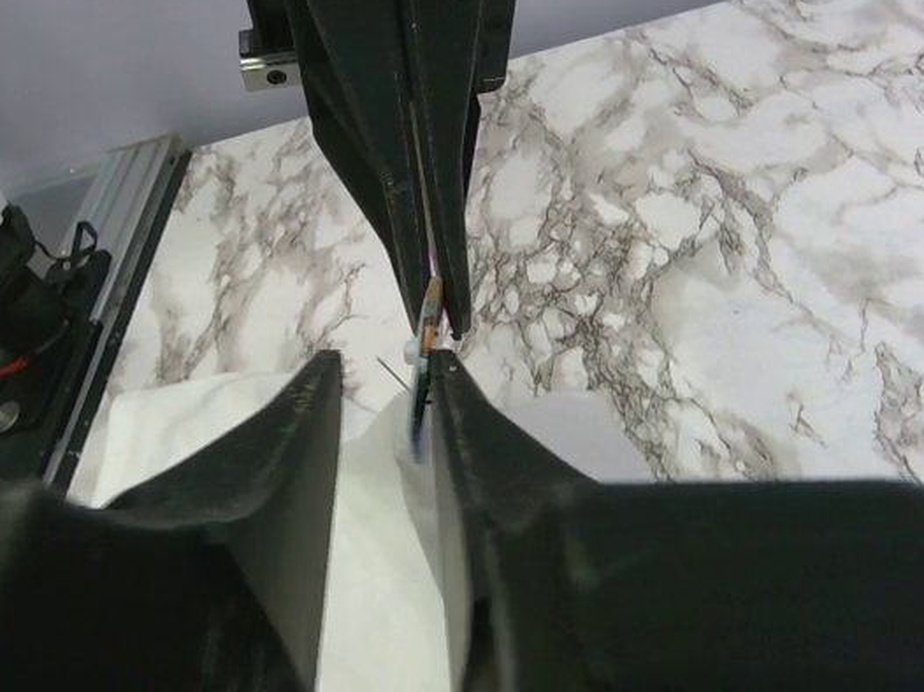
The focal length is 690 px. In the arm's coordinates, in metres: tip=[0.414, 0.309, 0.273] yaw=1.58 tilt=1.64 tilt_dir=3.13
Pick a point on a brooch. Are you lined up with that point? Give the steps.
Brooch: pixel (427, 327)
Going straight down, the gripper lands at: (548, 674)
Gap right in the image: about 0.008 m, ignoring height (the point only appears left of the landing spot because of the viewpoint)
Gap up in the image: about 0.017 m
Image right, in the arm's axes = (cos(yaw), sin(yaw)) = (cos(1.58), sin(1.58)) = (-0.009, 1.000)
Image up, in the arm's axes = (-sin(yaw), cos(yaw)) = (-1.000, -0.009)
Move = gap right * image right + gap up * image up = 0.008 * (-0.009, 1.000) + 0.017 * (-1.000, -0.009) = (-0.017, 0.008) m
Target = tip + move = (0.414, 0.309) + (-0.017, 0.008) = (0.397, 0.317) m
Length of the move = sqrt((-0.017)^2 + 0.008^2) = 0.019 m
Lined up (within 0.02 m)? 0.019 < 0.02, so yes
